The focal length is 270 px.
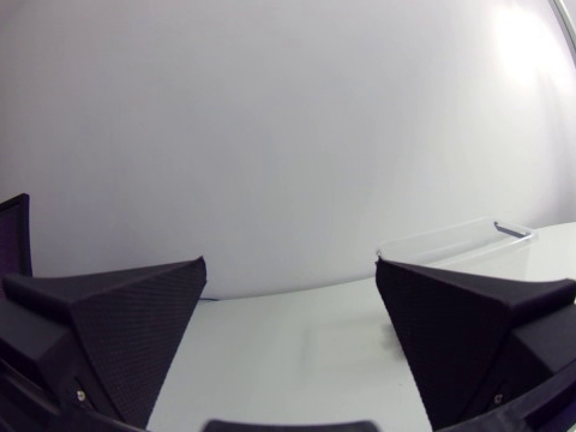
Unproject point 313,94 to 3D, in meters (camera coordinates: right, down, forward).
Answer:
(0.075, -0.351, 0.728)

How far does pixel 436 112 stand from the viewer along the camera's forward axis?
0.71m

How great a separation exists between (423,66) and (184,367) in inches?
40.97

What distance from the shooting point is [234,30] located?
0.70m

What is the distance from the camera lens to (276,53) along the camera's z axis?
2.331ft

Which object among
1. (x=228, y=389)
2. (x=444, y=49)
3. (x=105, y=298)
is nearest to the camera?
(x=105, y=298)

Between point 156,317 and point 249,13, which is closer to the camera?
point 156,317

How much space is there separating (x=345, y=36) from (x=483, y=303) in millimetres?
866

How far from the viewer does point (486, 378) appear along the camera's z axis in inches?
1.58

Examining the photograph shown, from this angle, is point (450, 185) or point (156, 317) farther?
point (450, 185)

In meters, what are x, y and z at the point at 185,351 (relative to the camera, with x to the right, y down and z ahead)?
(-0.237, 0.318, 0.547)

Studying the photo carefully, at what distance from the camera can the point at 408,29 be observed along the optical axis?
668 mm

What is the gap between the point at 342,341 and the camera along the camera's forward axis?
19.92 inches

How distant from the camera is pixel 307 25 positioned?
27.08 inches

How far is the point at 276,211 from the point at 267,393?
508mm

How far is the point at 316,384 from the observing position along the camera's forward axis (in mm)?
393

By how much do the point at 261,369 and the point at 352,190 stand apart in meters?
0.54

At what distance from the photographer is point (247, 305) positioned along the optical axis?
2.509 ft

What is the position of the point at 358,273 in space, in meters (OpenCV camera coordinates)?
(0.215, 0.177, 0.806)

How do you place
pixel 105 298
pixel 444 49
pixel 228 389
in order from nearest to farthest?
pixel 105 298
pixel 228 389
pixel 444 49

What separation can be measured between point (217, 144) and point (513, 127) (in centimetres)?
103.0

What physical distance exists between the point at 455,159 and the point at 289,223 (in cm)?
56.5
